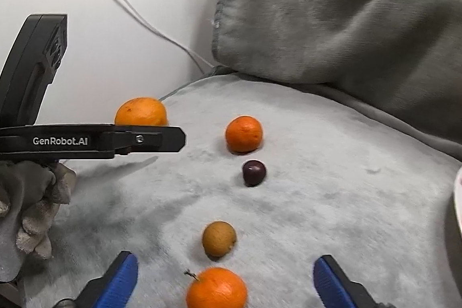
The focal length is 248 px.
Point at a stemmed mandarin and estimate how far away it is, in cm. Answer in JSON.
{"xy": [216, 295], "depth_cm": 12.6}
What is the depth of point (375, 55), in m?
0.216
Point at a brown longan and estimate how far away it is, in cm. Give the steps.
Position in the image: (219, 238)
Endpoints: (206, 225), (229, 253)
Apparent size = sqrt((229 - 206)^2 + (253 - 225)^2) = 36 px
Physical size ≈ 2.5 cm
Distance from the camera = focal length * physical size / apparent size = 248 * 2.5 / 36 = 17.2 cm
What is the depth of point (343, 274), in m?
0.090
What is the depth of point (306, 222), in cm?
18.2
